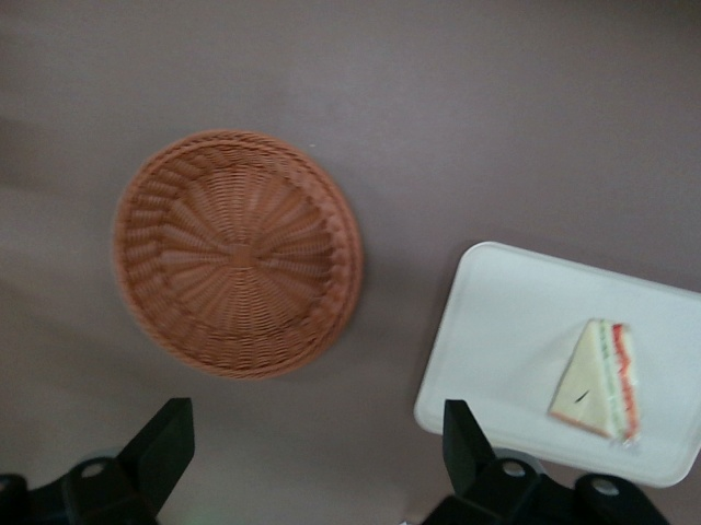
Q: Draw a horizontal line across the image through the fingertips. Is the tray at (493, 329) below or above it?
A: Above
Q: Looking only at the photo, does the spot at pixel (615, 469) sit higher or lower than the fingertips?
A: Lower
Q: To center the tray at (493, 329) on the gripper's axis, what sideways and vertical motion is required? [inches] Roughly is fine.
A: 8 in to the right / 4 in down
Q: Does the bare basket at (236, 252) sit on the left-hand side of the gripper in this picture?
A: Yes
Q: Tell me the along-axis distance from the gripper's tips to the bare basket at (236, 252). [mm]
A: Around 375 mm
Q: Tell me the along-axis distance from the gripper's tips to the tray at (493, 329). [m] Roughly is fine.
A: Around 0.37 m
